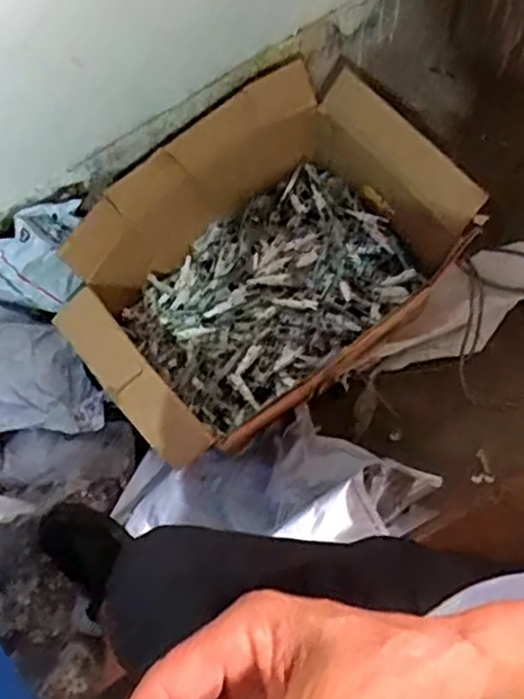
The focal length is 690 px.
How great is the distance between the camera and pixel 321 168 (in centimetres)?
105.4

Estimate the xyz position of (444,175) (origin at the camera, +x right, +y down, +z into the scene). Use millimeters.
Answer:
(231, -221, 869)

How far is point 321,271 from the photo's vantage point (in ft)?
3.327

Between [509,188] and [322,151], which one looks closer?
[322,151]

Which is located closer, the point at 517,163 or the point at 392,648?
the point at 392,648

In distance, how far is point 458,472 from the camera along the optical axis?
3.682ft

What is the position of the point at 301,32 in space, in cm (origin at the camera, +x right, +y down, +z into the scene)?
(5.7, -46.1, 98.7)

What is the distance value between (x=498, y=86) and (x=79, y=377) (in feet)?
2.925

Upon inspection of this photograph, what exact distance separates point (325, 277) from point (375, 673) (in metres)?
0.793

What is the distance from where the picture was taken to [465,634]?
0.892 feet

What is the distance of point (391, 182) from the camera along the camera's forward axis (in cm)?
93.8

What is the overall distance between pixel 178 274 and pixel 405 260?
341mm

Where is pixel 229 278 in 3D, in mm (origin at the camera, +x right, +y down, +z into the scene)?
(-48, -105, 1014)

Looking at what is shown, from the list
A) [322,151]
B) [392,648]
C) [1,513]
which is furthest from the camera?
[322,151]

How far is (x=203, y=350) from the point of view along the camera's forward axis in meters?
1.013

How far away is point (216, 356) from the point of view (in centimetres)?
101.4

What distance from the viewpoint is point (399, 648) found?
10.26 inches

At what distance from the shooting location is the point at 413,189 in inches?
36.11

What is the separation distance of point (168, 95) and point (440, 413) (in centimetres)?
63.4

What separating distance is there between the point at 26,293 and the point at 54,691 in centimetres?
52.7

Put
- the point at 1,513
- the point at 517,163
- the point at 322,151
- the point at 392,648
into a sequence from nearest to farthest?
the point at 392,648, the point at 1,513, the point at 322,151, the point at 517,163

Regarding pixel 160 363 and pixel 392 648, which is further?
pixel 160 363

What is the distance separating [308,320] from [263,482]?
23.6 centimetres
